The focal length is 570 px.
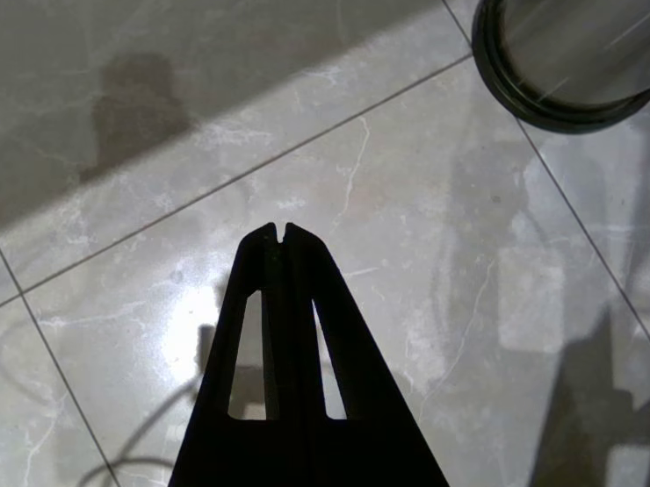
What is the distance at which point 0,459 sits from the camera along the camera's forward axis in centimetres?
54.9

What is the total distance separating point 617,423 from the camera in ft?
2.18

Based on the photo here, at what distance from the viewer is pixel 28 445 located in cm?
55.6

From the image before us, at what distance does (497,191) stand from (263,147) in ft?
0.88

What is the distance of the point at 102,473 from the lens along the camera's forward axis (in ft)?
1.85

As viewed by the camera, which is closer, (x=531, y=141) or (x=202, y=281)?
(x=202, y=281)

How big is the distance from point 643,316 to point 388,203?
1.005 ft

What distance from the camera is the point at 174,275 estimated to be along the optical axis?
61.3 cm

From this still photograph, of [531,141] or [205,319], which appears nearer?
[205,319]

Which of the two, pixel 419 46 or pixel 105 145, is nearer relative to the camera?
pixel 105 145

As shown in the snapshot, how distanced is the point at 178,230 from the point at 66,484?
0.982 ft

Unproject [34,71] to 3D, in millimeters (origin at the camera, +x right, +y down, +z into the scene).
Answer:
(-334, -200, 624)

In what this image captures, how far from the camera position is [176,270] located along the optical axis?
0.61m

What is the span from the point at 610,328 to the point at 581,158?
0.19 m

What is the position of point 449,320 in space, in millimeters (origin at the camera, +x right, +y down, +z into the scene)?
(133, 87, 655)

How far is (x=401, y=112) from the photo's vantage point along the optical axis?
0.69 m

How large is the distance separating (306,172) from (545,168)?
10.69 inches

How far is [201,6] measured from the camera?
671 mm

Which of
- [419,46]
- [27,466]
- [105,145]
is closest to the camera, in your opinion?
[27,466]

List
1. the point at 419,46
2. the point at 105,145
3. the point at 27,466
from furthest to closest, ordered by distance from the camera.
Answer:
1. the point at 419,46
2. the point at 105,145
3. the point at 27,466

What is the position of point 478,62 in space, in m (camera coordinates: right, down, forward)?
(0.172, -0.207, 0.709)

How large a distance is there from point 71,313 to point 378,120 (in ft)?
1.34

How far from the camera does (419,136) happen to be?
68.5cm
